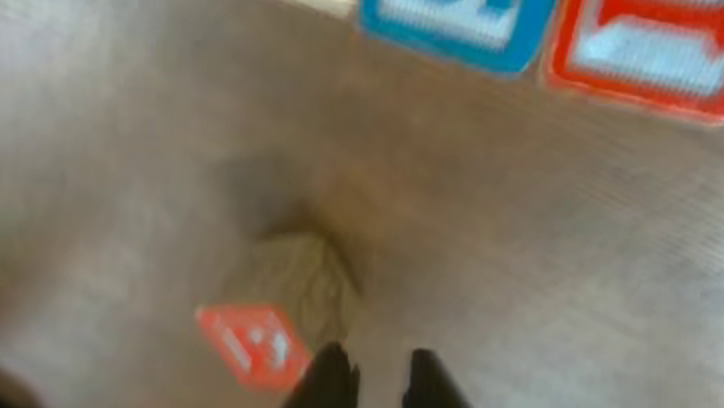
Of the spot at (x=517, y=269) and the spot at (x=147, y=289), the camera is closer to the spot at (x=517, y=269).
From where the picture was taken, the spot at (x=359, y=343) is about 0.214 meters away.
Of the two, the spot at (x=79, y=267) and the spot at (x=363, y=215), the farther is the spot at (x=79, y=267).
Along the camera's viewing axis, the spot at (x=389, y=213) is 0.175 meters out.
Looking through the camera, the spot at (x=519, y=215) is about 0.159 meters away.
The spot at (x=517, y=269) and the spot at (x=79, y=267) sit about 0.167 meters from each other.
